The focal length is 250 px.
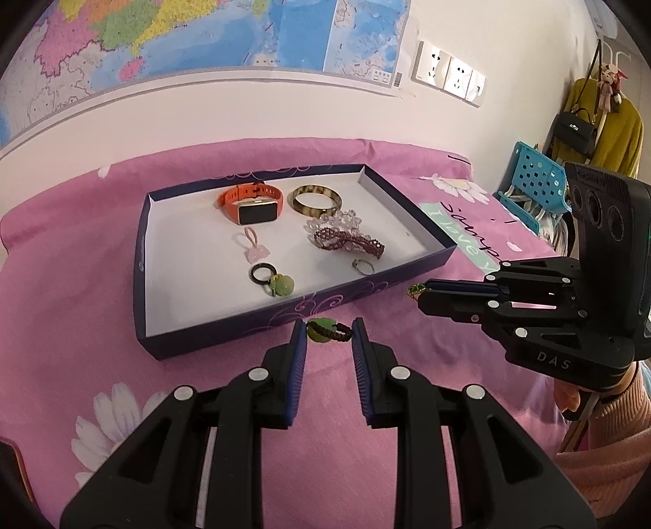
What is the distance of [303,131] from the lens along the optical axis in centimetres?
36.1

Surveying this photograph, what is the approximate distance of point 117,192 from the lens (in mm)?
248

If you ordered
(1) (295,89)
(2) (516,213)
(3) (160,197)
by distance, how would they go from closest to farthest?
(3) (160,197) < (1) (295,89) < (2) (516,213)

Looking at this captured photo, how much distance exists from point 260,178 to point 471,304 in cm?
26.2

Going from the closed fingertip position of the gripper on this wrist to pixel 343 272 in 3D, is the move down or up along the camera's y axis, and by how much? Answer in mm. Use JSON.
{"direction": "up", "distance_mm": 26}

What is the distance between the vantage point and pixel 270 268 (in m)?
0.214

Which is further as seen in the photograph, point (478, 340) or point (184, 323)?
point (478, 340)

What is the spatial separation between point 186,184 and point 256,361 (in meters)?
0.209

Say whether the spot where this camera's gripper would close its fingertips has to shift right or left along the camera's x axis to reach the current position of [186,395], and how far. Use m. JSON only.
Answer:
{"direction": "left", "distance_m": 0.045}

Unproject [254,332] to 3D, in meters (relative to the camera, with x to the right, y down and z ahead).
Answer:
(-0.052, 0.049, 0.169)

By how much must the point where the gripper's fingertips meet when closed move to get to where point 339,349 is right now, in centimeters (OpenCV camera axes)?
(0.9, 2.8, 4.5)

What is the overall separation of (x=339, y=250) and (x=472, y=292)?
14.2cm

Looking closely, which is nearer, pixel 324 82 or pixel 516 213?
pixel 324 82

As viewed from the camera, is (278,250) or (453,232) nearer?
(278,250)

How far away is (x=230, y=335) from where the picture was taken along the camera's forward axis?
6.20 inches

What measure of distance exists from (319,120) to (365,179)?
0.128 metres

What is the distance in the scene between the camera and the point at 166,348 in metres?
0.133

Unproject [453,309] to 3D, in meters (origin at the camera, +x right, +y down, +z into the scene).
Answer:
(0.076, 0.028, 0.136)

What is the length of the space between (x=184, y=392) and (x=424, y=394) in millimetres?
77

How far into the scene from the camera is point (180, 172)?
0.290 meters

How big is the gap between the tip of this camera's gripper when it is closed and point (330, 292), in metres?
0.049

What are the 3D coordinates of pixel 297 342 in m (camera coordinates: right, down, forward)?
(-0.013, 0.033, 0.102)

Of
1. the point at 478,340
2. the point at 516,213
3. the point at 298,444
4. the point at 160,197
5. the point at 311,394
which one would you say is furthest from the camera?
the point at 516,213

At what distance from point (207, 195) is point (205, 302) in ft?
0.468

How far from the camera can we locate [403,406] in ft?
0.216

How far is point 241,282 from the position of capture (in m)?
0.200

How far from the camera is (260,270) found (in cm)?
21.3
